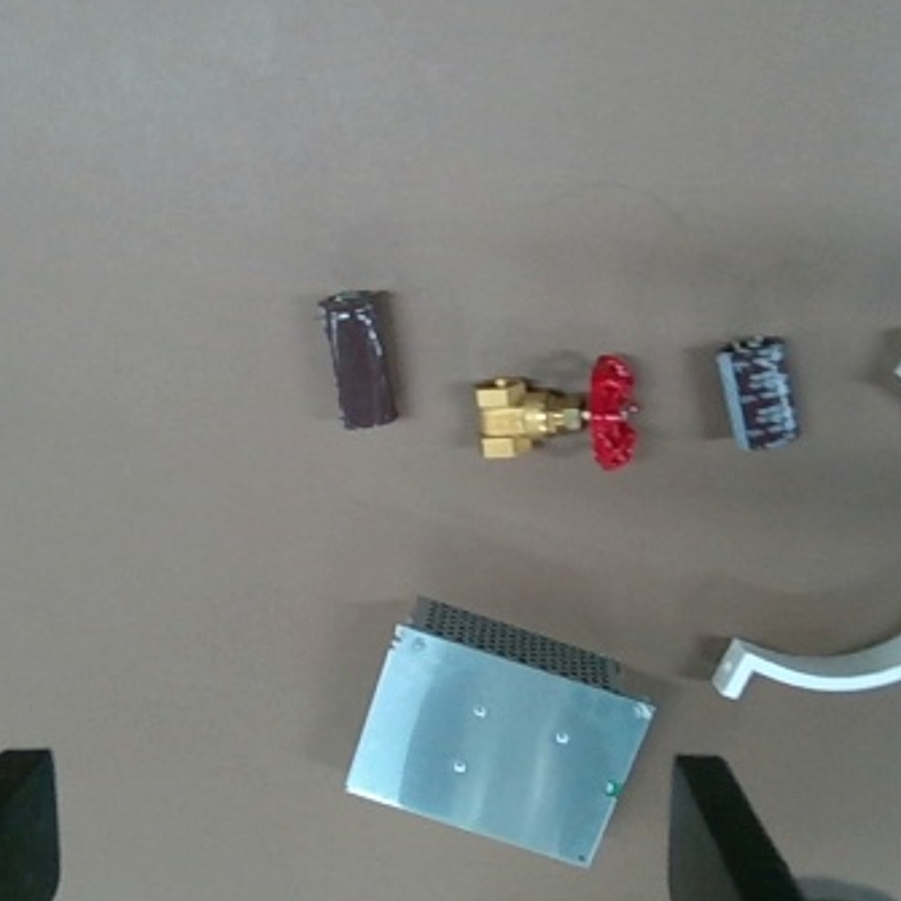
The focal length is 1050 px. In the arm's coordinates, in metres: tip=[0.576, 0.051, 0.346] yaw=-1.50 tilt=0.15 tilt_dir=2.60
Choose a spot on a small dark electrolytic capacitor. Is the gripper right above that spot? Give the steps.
Small dark electrolytic capacitor: at (757, 388)
Going straight down, the gripper lands at: (471, 392)
Offset right in the picture ≈ 0.129 m
Offset up in the picture ≈ 0.007 m
Picture right, in the arm's axes = (cos(yaw), sin(yaw)) = (cos(-1.50), sin(-1.50)) = (0.071, -0.997)
Picture up, in the arm's axes = (-sin(yaw), cos(yaw)) = (0.997, 0.071)
Move = offset right · picture right + offset up · picture up = 0.129 · (0.071, -0.997) + 0.007 · (0.997, 0.071) = (0.016, -0.128) m
New position = tip + move = (0.576, 0.051) + (0.016, -0.128) = (0.592, -0.077) m
Distance to move = √(0.016² + (-0.128)²) = 0.129 m
Lined up (within 0.02 m)? 0.129 ≥ 0.02, so no
